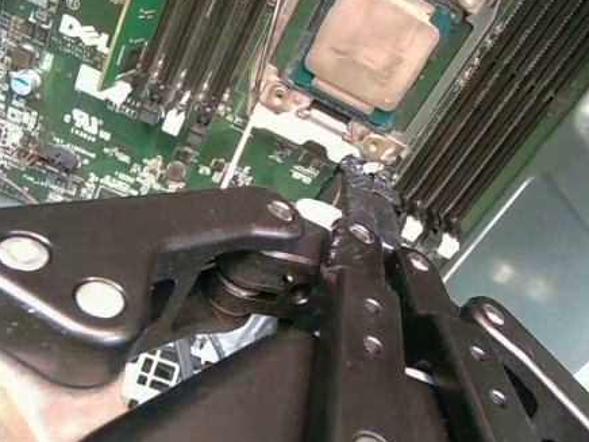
depth check: the cpu at 374,42 vs point 276,308, which is farther
Tell me briefly.
Depth comparison of the cpu at 374,42 and point 276,308: the farther is the cpu at 374,42.
Distance of point 147,70 from camera < 10 cm?
No
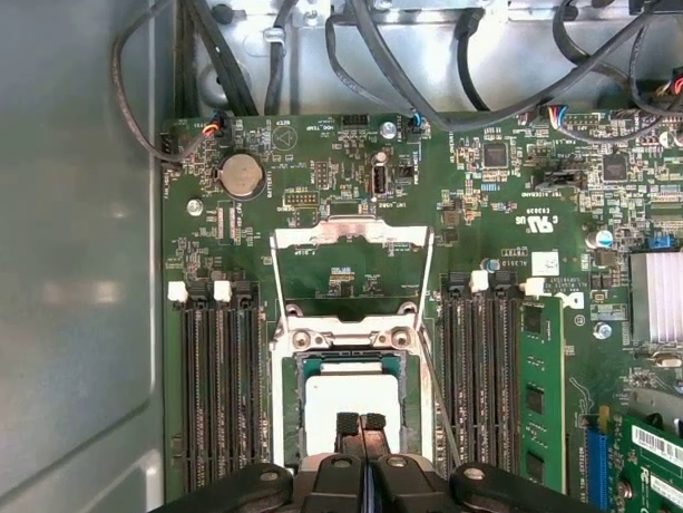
depth check: point 214,7 vs point 481,5, which is farther
Tell me briefly.
Depth comparison of point 214,7 and point 481,5: the farther is point 214,7.
Distance of the coin battery at 241,174 from camera < 10 cm?
No
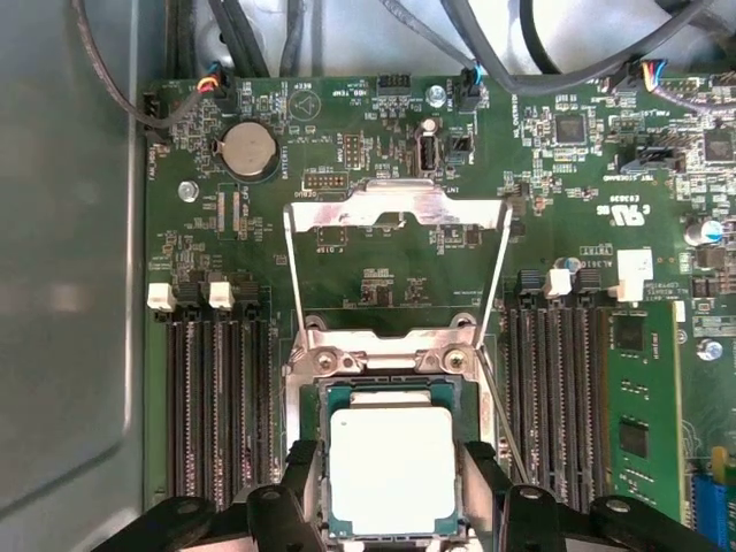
Distance of the motherboard at 551,184 from camera < 8 cm?
No
